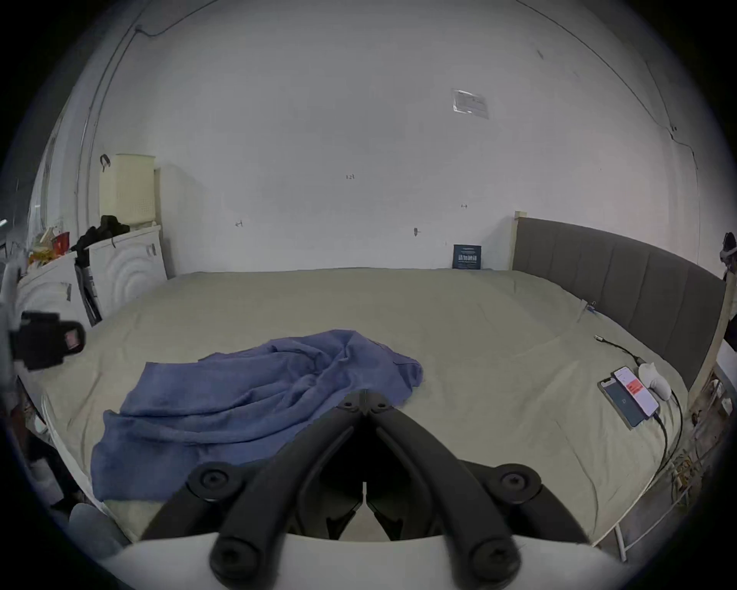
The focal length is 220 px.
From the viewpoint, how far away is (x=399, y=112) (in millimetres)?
863

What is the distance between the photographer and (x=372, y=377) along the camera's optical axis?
0.31 metres

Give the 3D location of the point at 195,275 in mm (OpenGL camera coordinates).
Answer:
(-1019, 115, -1018)

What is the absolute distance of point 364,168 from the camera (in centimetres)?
97.9

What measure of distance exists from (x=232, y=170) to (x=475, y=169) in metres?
1.35

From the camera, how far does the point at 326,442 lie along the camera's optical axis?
2.56 inches

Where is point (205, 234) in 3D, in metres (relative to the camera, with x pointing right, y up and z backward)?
(-0.995, 0.374, -1.063)

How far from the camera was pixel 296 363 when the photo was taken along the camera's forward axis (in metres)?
0.33

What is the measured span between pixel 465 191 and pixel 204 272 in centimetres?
163.0

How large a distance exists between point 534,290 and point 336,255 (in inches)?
37.48

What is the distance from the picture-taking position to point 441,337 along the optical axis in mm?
473

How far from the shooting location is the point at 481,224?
108.0 cm

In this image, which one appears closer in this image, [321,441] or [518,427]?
[321,441]

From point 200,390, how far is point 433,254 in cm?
114.1

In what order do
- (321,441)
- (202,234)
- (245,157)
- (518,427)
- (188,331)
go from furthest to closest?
1. (202,234)
2. (245,157)
3. (188,331)
4. (518,427)
5. (321,441)

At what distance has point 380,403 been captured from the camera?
9.4cm

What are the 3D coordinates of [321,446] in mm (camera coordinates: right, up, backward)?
(-16, -52, -62)

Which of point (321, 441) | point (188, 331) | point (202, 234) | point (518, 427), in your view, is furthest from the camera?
point (202, 234)

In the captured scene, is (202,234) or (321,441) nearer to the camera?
(321,441)

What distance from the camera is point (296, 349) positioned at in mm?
345

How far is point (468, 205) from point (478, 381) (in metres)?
1.02

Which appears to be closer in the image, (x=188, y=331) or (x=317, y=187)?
(x=188, y=331)

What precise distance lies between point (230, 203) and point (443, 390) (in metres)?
1.32
